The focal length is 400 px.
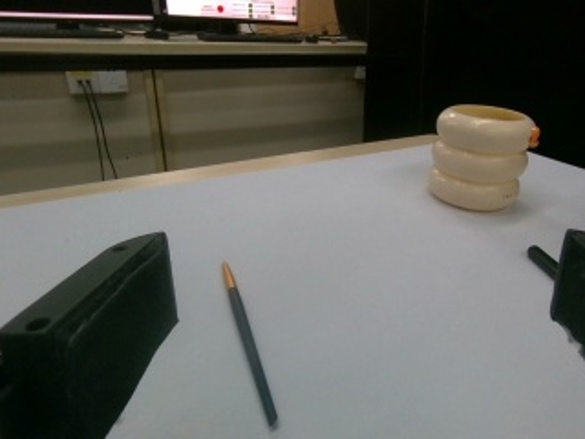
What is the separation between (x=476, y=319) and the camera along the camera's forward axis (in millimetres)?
267

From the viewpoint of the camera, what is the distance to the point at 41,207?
41.1 centimetres

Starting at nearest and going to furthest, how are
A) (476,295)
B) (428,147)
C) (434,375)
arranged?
(434,375) → (476,295) → (428,147)

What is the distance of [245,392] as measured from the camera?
0.709 feet

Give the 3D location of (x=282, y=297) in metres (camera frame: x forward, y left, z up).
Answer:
(0.289, 0.007, -0.056)

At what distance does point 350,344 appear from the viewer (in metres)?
0.247

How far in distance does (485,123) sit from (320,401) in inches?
12.26

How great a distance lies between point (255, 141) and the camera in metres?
1.743

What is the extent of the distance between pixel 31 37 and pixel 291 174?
128.4 cm

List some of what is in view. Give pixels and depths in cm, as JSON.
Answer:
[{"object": "brush", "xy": [542, 258], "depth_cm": 32.3}]

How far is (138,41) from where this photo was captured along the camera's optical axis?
4.616 feet

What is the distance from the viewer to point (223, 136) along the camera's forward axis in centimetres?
165.6

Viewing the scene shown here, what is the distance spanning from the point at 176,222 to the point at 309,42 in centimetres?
163.2

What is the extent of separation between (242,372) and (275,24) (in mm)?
1911

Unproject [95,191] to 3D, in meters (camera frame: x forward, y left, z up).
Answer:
(0.500, 0.237, 0.034)

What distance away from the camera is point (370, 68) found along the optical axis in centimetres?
143.5

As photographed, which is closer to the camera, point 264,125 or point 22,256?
point 22,256

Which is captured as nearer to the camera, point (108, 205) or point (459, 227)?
point (459, 227)
